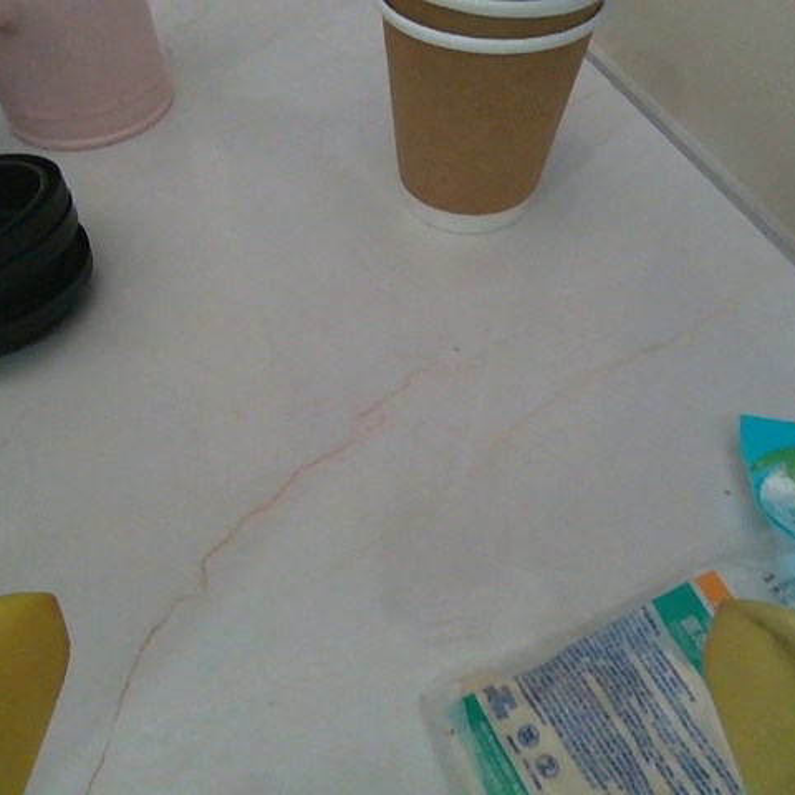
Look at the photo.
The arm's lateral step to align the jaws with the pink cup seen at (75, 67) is 0.150m to the left.
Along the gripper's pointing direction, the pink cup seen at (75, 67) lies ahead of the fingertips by 0.276m.
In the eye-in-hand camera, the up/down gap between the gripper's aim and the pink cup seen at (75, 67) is 0.075m up.
